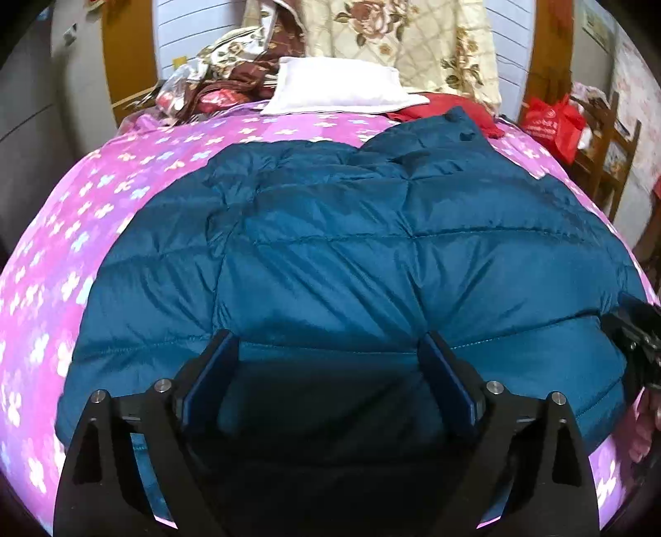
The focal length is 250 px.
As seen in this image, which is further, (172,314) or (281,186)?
(281,186)

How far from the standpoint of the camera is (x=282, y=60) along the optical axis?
64.8 centimetres

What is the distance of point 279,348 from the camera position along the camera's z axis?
0.125 meters

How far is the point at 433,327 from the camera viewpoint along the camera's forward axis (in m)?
0.124

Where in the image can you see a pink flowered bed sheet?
(83, 215)

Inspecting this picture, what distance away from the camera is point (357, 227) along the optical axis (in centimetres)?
13.7

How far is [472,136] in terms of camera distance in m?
0.180

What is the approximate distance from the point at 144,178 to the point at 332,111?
45.9 centimetres

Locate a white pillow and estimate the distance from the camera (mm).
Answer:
(339, 86), 547 mm

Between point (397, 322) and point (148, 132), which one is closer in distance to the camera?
point (397, 322)

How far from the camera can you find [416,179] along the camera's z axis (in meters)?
0.156

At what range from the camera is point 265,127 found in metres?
0.461

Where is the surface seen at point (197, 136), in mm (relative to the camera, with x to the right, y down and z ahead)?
(-289, -298, 455)

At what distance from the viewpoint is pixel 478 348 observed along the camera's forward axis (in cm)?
12.0

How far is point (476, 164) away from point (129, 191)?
1.520 feet

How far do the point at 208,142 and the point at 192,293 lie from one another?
43.0cm

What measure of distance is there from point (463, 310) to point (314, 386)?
0.286ft

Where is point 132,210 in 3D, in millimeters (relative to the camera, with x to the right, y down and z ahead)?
(-267, -81, 265)

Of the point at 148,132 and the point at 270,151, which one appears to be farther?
the point at 148,132
